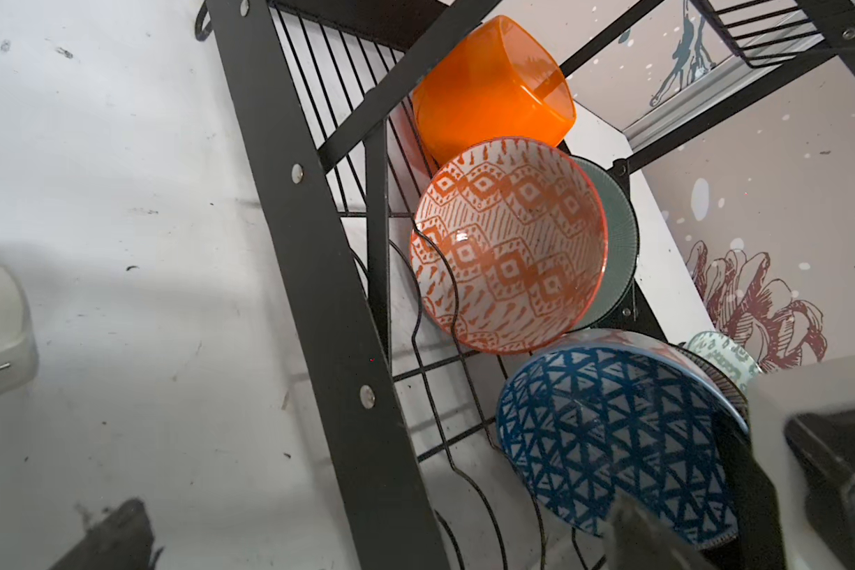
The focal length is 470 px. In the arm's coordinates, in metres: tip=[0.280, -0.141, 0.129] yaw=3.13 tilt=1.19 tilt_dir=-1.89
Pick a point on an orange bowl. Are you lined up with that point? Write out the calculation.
Orange bowl: at (493, 86)
Where the gripper would land if it went straight down: (176, 564)
Error right in the image ~ 0.121 m
Error up in the image ~ 0.253 m
Image right, in the arm's axes = (cos(yaw), sin(yaw)) = (cos(3.13), sin(3.13)) = (-1.000, 0.012)
Image up, in the arm's axes = (-sin(yaw), cos(yaw)) = (-0.012, -1.000)
Move = error right * image right + error up * image up = 0.121 * (-1.000, 0.012) + 0.253 * (-0.012, -1.000) = (-0.124, -0.252) m
Goal = tip + move = (0.280, -0.141) + (-0.124, -0.252) = (0.156, -0.393) m
Distance to move = sqrt((-0.124)**2 + (-0.252)**2) = 0.281 m
Lined up (within 0.02 m)? 0.281 >= 0.02, so no
